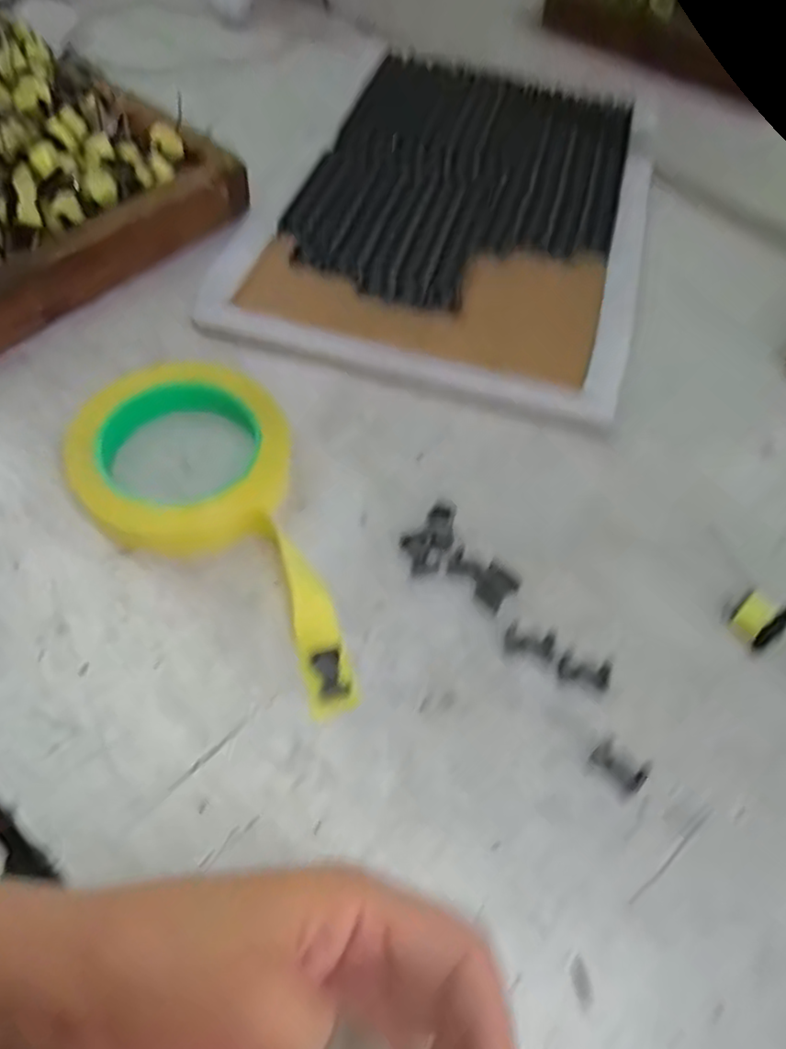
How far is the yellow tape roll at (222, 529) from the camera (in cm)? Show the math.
Edges: (62, 443), (356, 695)
Physical size: about 18.9 cm
Apparent size = sqrt((356 - 62)^2 + (695 - 443)^2) = 387 px
Focal length: about 700 px
Depth = focal length * physical size / apparent size = 700 * 18.9 / 387 = 34.2 cm
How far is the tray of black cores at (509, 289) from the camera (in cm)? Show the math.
Edges: (208, 271), (626, 371)
Physical size: about 30.9 cm
Apparent size = sqrt((626 - 208)^2 + (371 - 271)^2) = 430 px
Depth = focal length * physical size / apparent size = 700 * 30.9 / 430 = 50.3 cm
